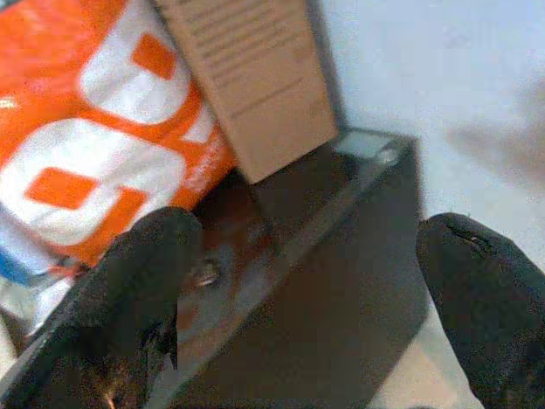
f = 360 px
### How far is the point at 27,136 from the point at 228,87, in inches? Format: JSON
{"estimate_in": 10}

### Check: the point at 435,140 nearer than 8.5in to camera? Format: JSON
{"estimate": false}

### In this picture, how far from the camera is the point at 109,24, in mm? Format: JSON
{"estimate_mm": 415}

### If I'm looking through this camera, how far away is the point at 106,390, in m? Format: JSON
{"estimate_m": 0.06}

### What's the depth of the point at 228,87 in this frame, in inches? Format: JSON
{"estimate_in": 20}

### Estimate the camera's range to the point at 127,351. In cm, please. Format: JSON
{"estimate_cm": 7}

